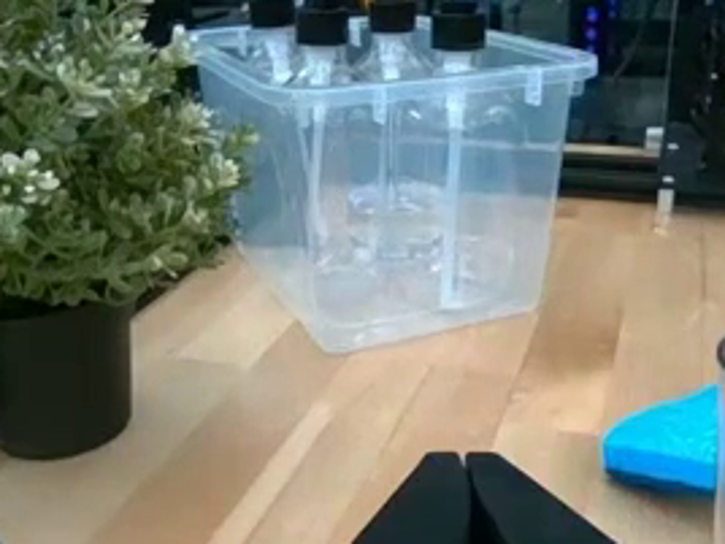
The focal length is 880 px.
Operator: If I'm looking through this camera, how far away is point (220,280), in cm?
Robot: 59.7 cm.
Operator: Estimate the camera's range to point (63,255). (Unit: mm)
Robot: 326 mm.
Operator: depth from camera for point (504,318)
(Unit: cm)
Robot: 52.9 cm.
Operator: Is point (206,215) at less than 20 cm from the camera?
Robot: Nope.
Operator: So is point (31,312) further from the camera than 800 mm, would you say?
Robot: Nope.
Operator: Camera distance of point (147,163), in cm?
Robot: 34.4 cm.
